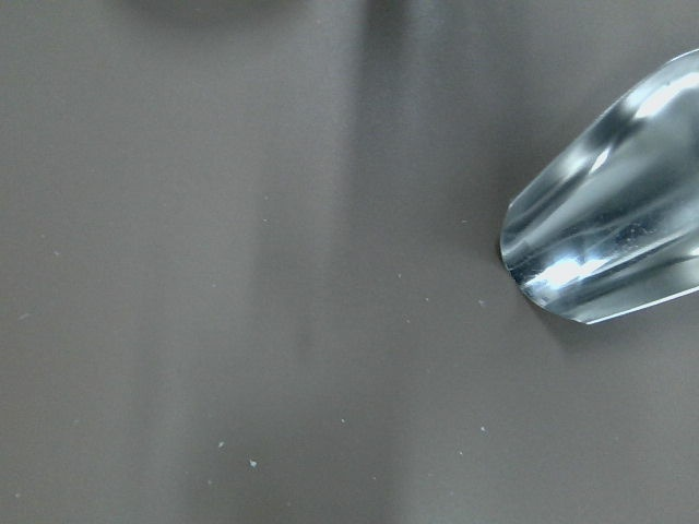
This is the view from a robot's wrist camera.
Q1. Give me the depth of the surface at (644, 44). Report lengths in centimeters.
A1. around 26.4 cm

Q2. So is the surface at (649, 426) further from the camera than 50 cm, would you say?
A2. no

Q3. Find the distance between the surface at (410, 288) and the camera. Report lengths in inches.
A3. around 10.4 in

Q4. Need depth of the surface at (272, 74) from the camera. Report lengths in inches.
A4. around 11.0 in

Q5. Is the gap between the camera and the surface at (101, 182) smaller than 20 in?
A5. yes

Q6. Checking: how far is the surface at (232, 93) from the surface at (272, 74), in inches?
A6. around 1.0 in

